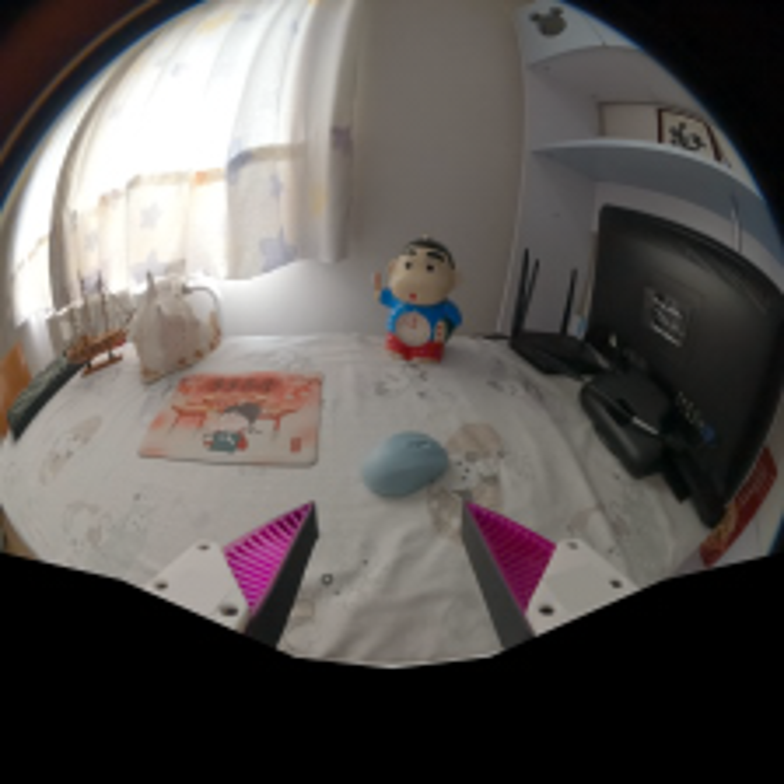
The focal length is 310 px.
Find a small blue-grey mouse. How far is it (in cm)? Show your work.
Location: (400, 463)
Endpoints: (377, 491), (429, 439)
Apparent size = √((429 - 377)² + (491 - 439)²) = 74 px
Physical size ≈ 7.9 cm
Depth = focal length · physical size / apparent size = 310 · 7.9 / 74 = 33.1 cm
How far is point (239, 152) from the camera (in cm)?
45.1
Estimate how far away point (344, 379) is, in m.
0.488
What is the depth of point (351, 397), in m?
0.449
